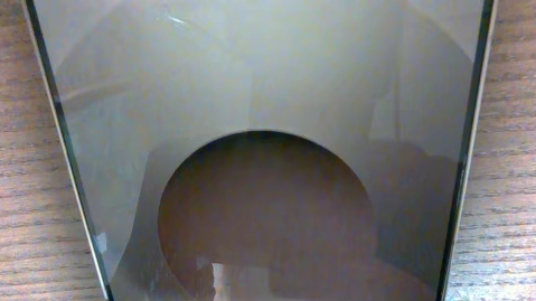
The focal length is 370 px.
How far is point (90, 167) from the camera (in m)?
0.072
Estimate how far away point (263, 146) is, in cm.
7.0
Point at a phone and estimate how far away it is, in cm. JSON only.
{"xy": [265, 118], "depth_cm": 6.8}
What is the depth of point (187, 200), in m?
0.075
